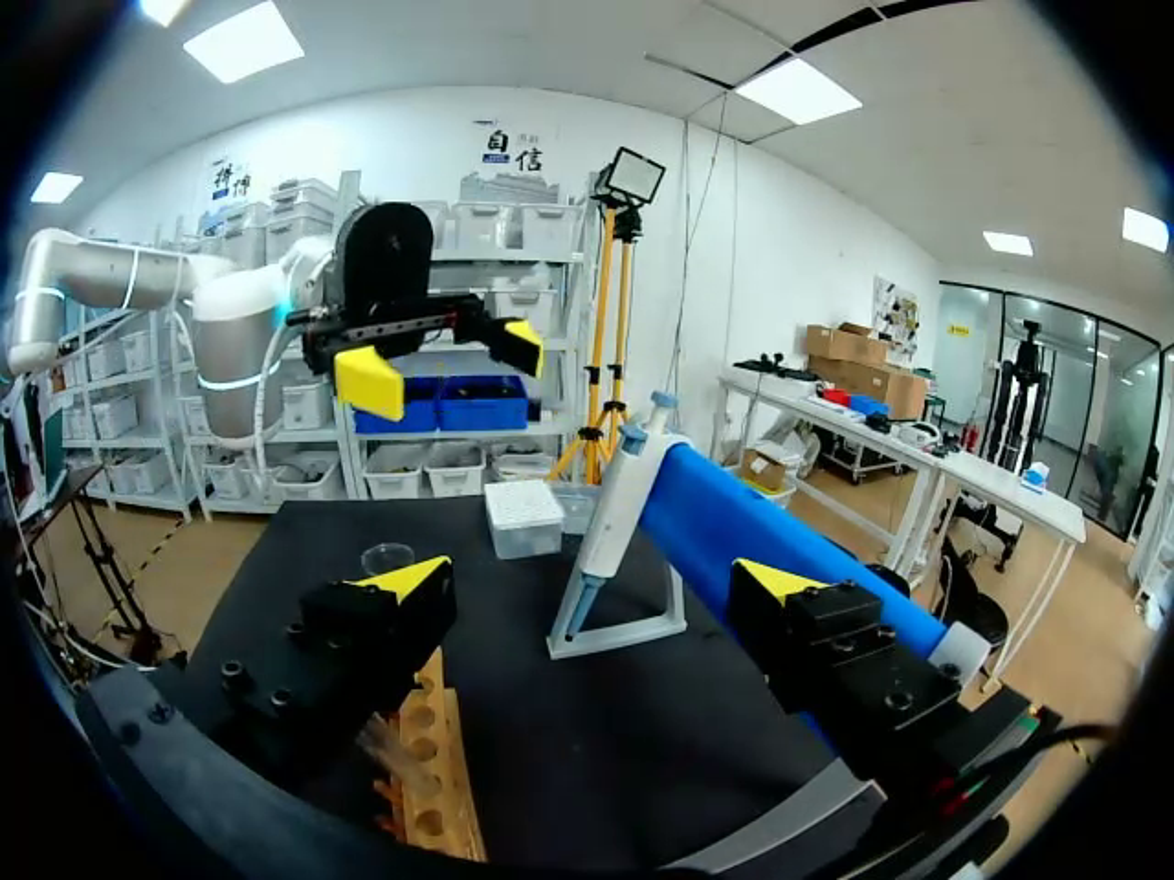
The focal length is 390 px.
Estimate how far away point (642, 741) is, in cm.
26.8
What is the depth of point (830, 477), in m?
2.737
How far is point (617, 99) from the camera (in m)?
1.888
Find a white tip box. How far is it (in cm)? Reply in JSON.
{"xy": [523, 519], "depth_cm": 53.3}
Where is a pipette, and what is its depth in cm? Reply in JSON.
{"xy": [615, 505], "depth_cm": 26.2}
